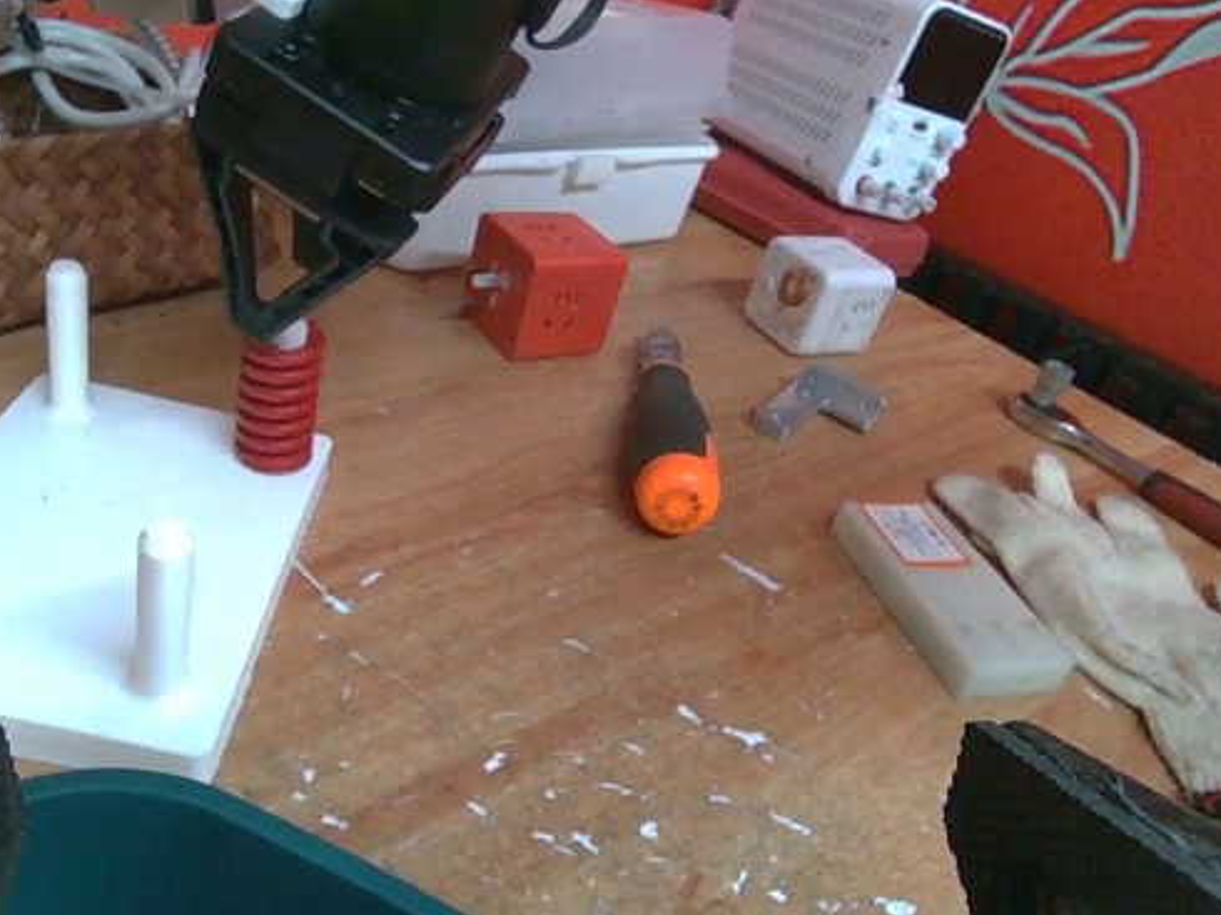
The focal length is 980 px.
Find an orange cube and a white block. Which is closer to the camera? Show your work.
Orange cube: at (549, 285), depth ~ 48.4 cm
White block: at (821, 290), depth ~ 55.5 cm
Compare the depths: 48.4 < 55.5
Closer to the camera: orange cube
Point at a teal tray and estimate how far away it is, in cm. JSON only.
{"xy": [235, 891], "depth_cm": 19.7}
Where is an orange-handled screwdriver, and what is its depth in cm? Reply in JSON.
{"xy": [669, 457], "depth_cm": 38.9}
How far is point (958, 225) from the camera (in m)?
0.771
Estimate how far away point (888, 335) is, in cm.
64.1
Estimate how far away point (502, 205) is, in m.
0.571
